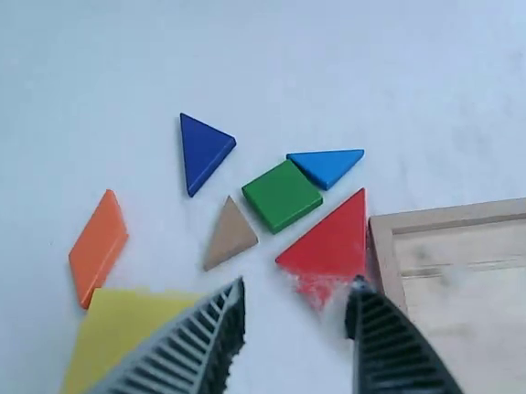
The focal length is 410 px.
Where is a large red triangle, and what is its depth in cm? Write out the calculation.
Pixel: (325, 260)
Edges: (318, 224), (358, 273)
Size in pixels = √((358 − 318)² + (273 − 224)²) = 63 px
True size ≈ 3.4 cm
Depth = focal length × true size / size in pixels = 410 × 3.4 / 63 = 22.1 cm
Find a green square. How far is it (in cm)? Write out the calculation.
Pixel: (282, 196)
Edges: (257, 211), (306, 179)
Size in pixels = √((306 − 257)² + (211 − 179)²) = 59 px
True size ≈ 3.3 cm
Depth = focal length × true size / size in pixels = 410 × 3.3 / 59 = 22.9 cm
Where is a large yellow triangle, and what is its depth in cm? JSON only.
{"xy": [122, 317], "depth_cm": 21.4}
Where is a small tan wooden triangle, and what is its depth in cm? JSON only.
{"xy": [233, 237], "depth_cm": 22.5}
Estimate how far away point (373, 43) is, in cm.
27.9
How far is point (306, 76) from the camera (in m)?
0.277
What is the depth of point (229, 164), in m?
0.255
